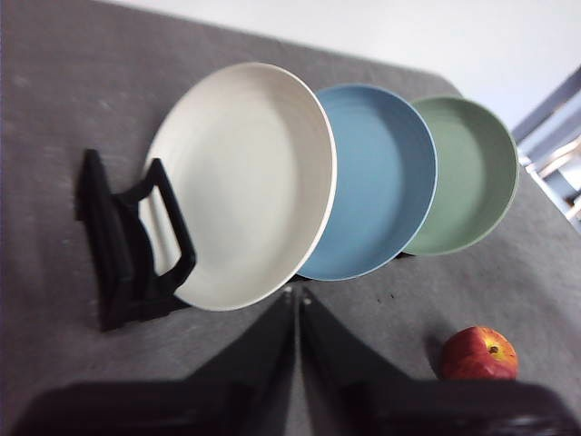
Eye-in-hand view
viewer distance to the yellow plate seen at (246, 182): 0.357 m
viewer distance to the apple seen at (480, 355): 0.421 m
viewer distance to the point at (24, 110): 0.414 m
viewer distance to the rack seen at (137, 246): 0.353 m
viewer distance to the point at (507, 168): 0.465 m
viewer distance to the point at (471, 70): 1.034 m
